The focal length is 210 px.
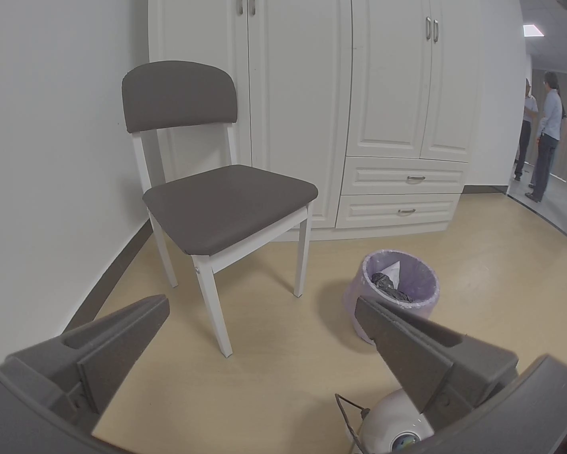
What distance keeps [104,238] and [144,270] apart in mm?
234

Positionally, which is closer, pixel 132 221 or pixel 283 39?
pixel 283 39

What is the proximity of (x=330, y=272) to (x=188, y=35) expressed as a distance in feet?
3.64

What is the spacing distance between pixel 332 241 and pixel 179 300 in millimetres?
771

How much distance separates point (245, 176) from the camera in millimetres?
603

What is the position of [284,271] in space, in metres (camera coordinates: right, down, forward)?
(0.005, 0.190, 0.892)

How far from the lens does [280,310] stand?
72.4 centimetres

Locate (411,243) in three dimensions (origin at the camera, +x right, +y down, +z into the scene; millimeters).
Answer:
(710, 104, 1065)

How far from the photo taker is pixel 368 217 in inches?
40.08

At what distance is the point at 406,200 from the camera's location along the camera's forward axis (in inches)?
38.91

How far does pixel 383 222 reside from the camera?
1.05 m

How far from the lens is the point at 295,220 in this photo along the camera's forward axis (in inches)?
21.35

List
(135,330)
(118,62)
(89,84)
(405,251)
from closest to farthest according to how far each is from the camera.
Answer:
1. (135,330)
2. (89,84)
3. (118,62)
4. (405,251)

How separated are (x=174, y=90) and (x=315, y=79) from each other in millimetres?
507

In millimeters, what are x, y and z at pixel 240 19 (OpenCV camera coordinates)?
(-134, -730, 500)

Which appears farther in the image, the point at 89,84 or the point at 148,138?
the point at 148,138

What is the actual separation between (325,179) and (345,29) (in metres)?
0.62

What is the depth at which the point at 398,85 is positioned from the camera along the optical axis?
26.82 inches

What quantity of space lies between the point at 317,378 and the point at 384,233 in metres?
0.83

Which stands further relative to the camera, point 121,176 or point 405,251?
point 405,251

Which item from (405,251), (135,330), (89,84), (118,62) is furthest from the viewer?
(405,251)

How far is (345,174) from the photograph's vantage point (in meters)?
0.88

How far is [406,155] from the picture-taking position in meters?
0.85
